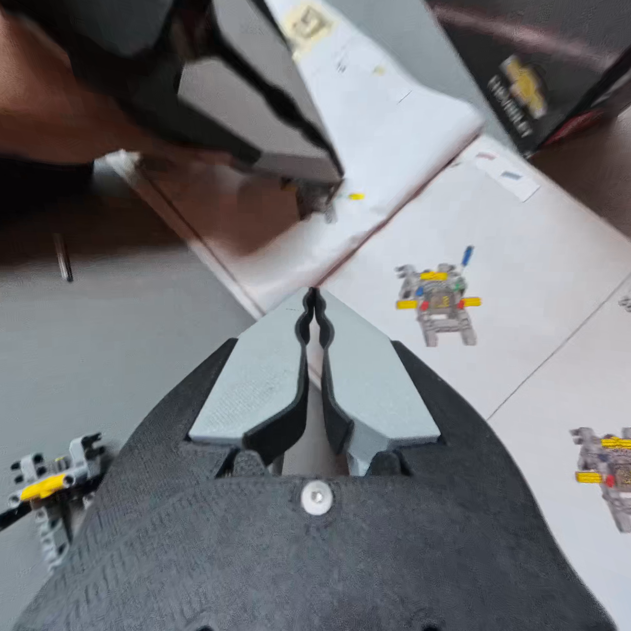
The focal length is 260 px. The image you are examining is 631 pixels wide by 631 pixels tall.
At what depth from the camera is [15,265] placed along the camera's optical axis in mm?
200

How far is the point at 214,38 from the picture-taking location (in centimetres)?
12.2

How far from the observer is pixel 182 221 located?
19.2 cm

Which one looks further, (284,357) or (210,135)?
(210,135)

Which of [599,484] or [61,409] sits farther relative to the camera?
[61,409]

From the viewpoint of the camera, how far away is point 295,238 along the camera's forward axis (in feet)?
0.57

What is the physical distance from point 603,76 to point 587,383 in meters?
0.15

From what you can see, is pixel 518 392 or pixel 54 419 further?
pixel 54 419

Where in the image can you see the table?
(102, 341)

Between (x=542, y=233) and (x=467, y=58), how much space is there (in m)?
0.13

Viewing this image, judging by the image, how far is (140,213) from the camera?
19.6 cm

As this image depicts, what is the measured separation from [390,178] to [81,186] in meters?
0.23

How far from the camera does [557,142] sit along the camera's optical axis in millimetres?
172

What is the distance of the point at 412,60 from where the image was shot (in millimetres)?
190

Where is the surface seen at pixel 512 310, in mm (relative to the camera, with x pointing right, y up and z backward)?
(118, 3, -159)

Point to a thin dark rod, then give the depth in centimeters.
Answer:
(63, 256), 19.5 centimeters

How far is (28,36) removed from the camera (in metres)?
0.11

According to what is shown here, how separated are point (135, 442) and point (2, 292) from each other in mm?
239

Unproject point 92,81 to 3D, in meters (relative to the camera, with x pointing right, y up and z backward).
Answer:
(-0.084, 0.088, -0.099)
